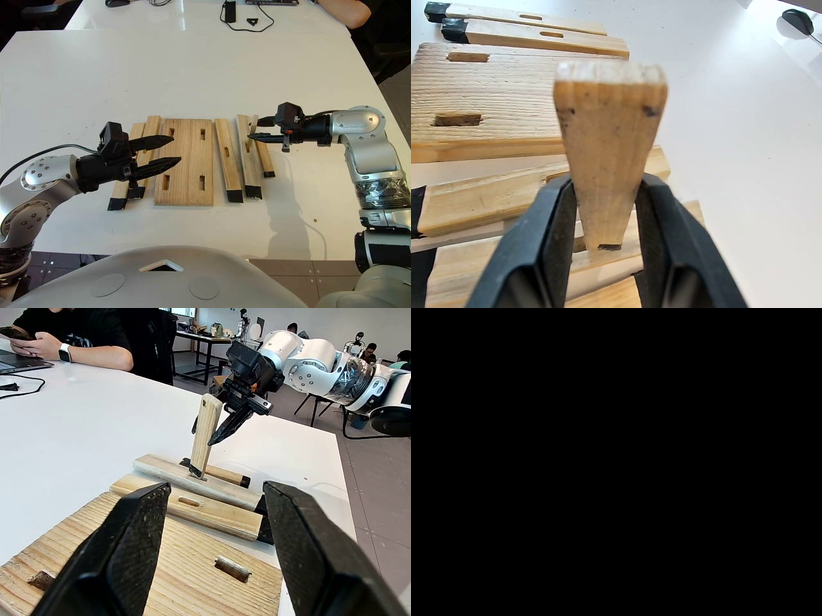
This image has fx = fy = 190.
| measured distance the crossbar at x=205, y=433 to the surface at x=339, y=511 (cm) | 26.9 |
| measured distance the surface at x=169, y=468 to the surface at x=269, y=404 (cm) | 17.6 |
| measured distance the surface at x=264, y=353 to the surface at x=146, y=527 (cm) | 29.7 |
